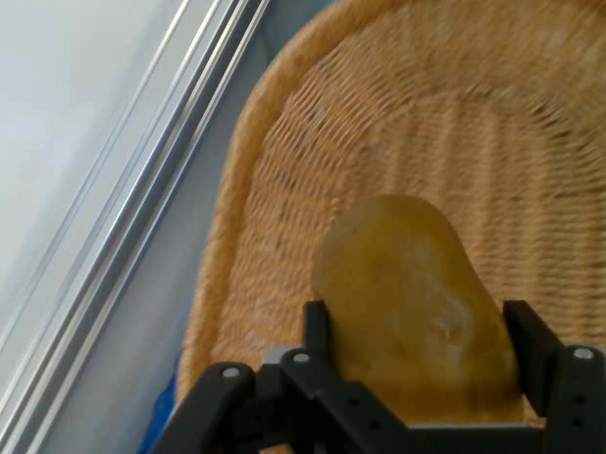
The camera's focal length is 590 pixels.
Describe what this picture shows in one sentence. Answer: A gripper holds a smooth, yellow-brown, potato-like object over a tan woven basket, with a shiny metal rail and a pale panel to the left.
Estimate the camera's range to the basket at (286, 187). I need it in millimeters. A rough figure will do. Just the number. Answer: 390
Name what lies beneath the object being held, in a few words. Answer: A tan woven basket
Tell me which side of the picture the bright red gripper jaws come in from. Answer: The gripper jaws are black, not red, and they come in from the bottom.
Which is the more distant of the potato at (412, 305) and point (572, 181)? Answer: point (572, 181)
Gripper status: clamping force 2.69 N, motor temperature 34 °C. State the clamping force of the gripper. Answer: The gripper's clamping force is 2.69 N.
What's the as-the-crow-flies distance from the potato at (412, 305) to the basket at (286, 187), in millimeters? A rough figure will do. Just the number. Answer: 240
